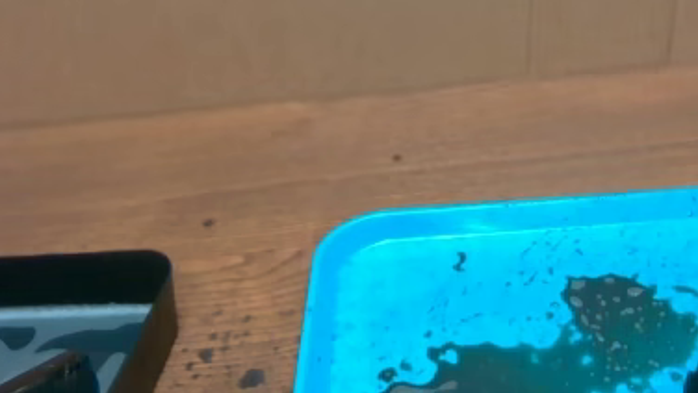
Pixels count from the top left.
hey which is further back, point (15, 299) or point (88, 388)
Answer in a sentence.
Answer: The more distant is point (15, 299).
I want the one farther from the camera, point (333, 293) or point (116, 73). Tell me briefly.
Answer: Point (116, 73), I'd say.
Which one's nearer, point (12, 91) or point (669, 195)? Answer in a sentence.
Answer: Point (669, 195) is the nearer one.
